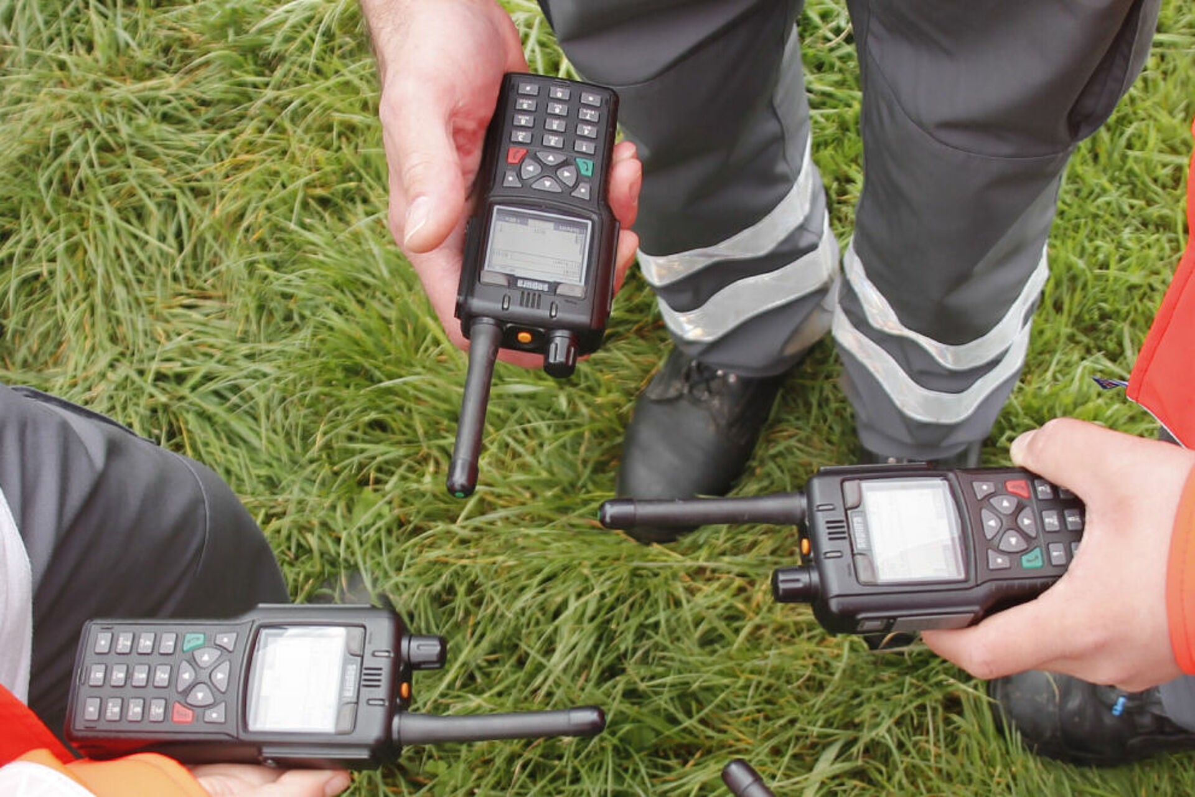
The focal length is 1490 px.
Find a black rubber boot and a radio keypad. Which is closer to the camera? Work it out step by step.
Black rubber boot: pixel (691, 435), depth ≈ 90.7 cm
Radio keypad: pixel (158, 678), depth ≈ 63.4 cm
Depths: 63.4 < 90.7
Closer: radio keypad
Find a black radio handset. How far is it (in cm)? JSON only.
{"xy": [276, 691], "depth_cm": 63.1}
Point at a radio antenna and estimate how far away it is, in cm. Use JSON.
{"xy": [498, 725], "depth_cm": 62.8}
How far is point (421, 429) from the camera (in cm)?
94.6
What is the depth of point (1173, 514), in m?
0.564
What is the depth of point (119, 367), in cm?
100.2
